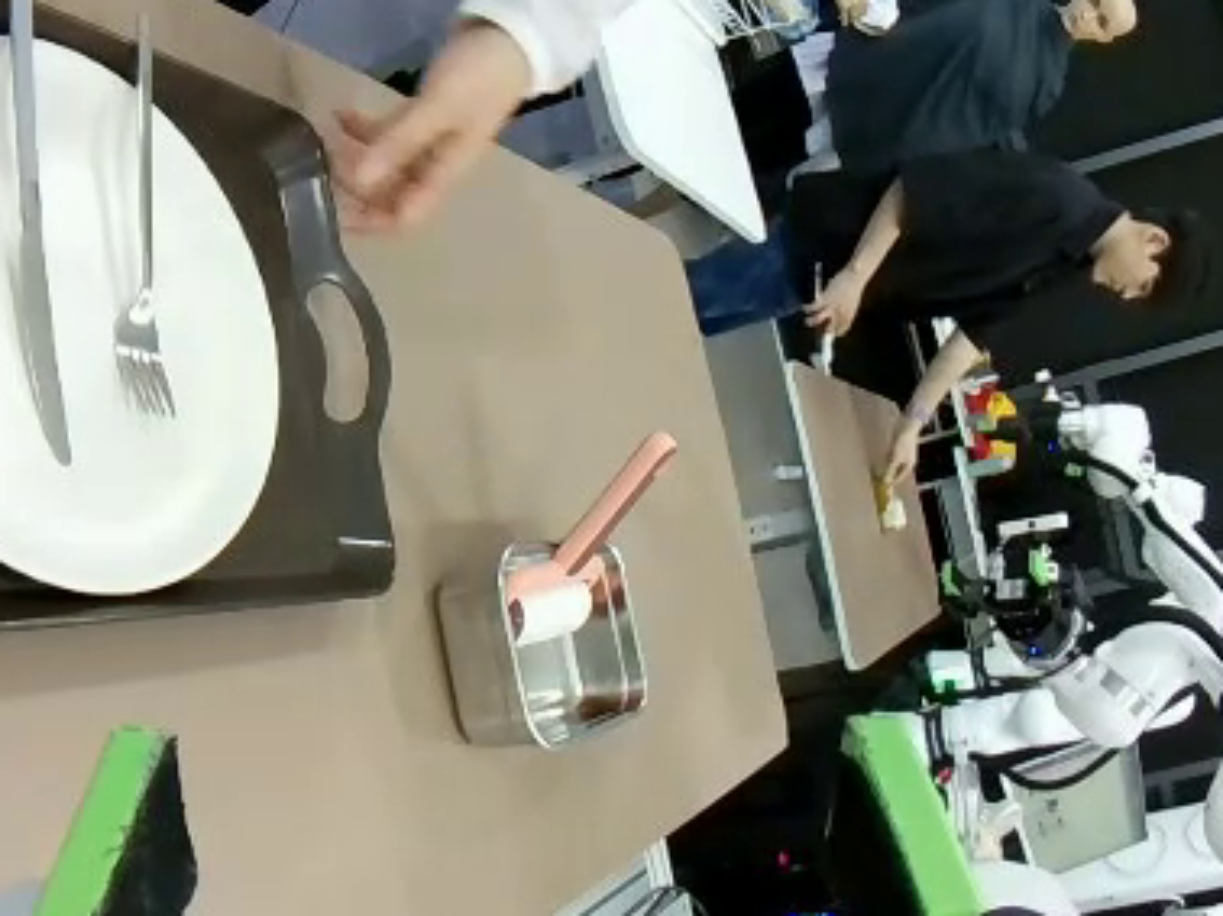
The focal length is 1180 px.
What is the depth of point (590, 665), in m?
0.834
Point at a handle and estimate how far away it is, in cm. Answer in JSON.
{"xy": [661, 448], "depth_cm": 72.5}
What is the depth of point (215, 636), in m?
0.543
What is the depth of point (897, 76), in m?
2.846
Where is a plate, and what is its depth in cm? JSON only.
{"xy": [156, 490], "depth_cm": 51.1}
